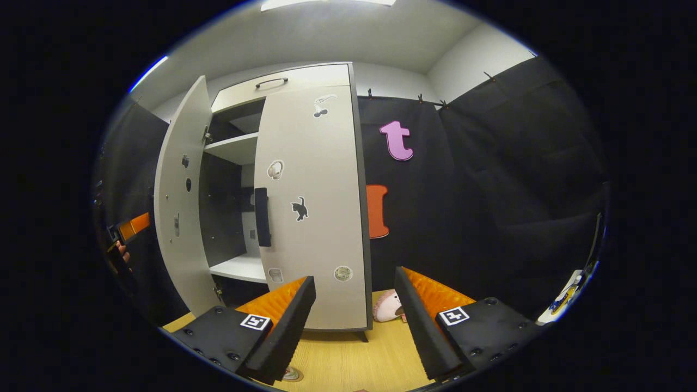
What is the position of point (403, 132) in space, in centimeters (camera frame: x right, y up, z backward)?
(32.9, 47.0, -95.8)

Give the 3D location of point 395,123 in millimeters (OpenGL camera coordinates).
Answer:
(283, 538, -962)

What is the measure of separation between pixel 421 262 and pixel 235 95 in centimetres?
130.0

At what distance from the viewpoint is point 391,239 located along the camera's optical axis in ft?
3.08

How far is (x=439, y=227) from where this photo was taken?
0.92 metres

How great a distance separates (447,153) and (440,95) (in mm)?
989

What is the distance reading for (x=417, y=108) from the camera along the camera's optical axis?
0.99m

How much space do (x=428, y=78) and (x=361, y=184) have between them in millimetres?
2018

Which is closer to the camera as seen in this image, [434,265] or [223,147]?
[223,147]

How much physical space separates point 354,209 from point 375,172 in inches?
24.98

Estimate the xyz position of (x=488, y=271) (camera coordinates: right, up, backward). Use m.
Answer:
(0.778, -0.454, -0.664)

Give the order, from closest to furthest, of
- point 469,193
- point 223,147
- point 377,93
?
point 223,147 → point 469,193 → point 377,93

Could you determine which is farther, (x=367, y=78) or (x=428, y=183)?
(x=367, y=78)

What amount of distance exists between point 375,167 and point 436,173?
0.38 meters

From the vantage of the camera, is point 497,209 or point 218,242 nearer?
point 218,242

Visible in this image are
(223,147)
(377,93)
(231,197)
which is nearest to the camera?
(223,147)

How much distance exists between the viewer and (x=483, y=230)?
741 mm

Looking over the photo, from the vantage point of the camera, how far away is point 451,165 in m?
0.93

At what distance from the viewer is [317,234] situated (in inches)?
14.17

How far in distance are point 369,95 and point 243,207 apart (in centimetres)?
110.8

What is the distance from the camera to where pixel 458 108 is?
0.82 m

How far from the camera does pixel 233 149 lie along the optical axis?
18.98 inches

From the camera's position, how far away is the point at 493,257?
25.77 inches
